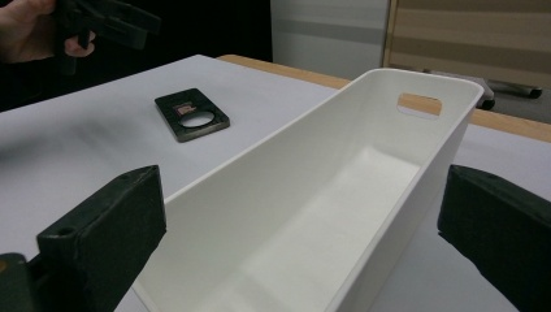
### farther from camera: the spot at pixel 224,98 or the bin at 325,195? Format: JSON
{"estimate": "spot at pixel 224,98"}

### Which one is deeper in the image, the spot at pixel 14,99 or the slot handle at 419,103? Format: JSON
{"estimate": "slot handle at 419,103"}

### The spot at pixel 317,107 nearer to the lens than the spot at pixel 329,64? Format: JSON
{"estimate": true}

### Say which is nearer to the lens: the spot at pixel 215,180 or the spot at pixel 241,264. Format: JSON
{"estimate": "spot at pixel 215,180"}

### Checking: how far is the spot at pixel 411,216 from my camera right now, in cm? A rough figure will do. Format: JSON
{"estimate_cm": 17}

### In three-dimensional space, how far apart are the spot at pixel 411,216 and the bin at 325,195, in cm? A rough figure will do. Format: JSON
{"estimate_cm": 10}

